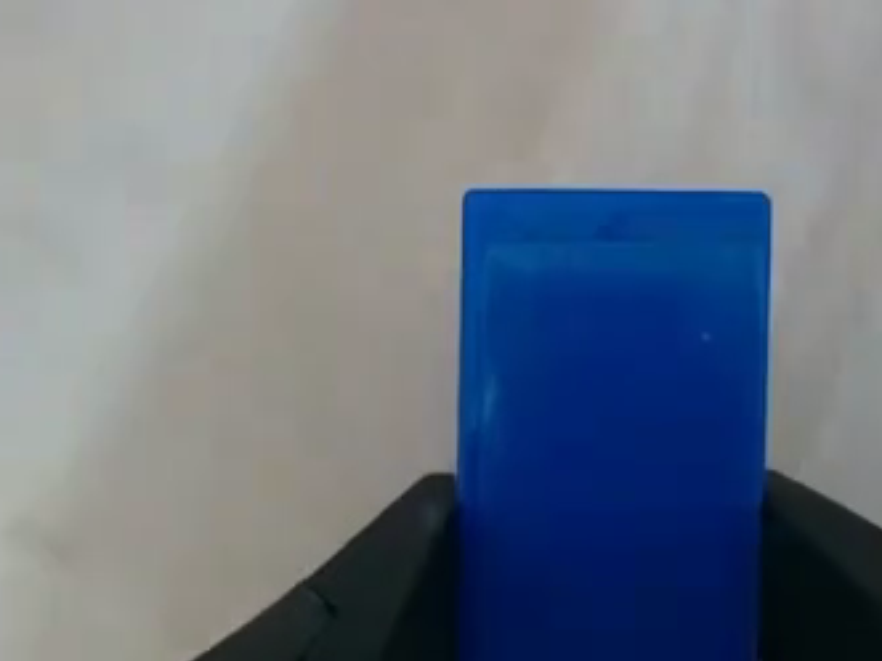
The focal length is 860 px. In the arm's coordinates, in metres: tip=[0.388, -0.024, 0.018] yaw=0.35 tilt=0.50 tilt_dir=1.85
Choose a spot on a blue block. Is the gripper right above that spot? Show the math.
Blue block: at (612, 465)
Where the gripper would land: (593, 501)
Error right in the image ~ 0.000 m
Error up in the image ~ 0.003 m
Image right, in the arm's axes = (cos(yaw), sin(yaw)) = (cos(0.35), sin(0.35)) = (0.939, 0.343)
Image up, in the arm's axes = (-sin(yaw), cos(yaw)) = (-0.343, 0.939)
Move = error right * image right + error up * image up = 0.000 * (0.939, 0.343) + 0.003 * (-0.343, 0.939) = (-0.001, 0.003) m
Goal = tip + move = (0.388, -0.024) + (-0.001, 0.003) = (0.387, -0.021) m
Distance to move = sqrt((-0.001)**2 + 0.003**2) = 0.003 m
Lined up (within 0.02 m)? 0.003 < 0.02, so yes
